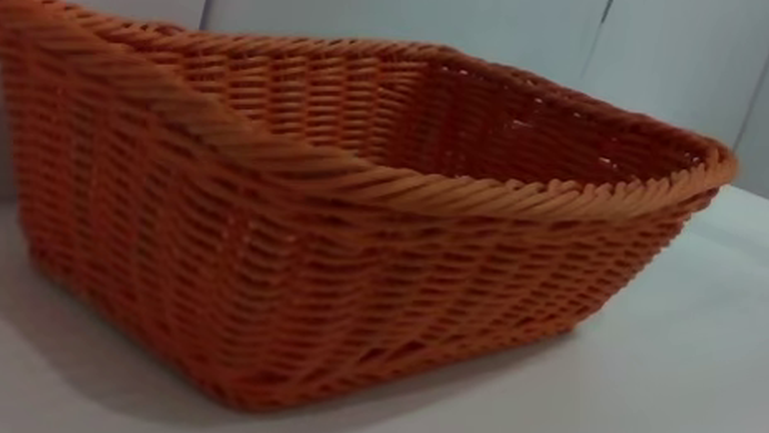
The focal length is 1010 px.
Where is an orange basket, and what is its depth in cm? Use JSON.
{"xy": [330, 238], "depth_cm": 30.0}
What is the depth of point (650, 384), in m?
0.465
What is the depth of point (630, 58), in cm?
91.2
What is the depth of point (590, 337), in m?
0.498
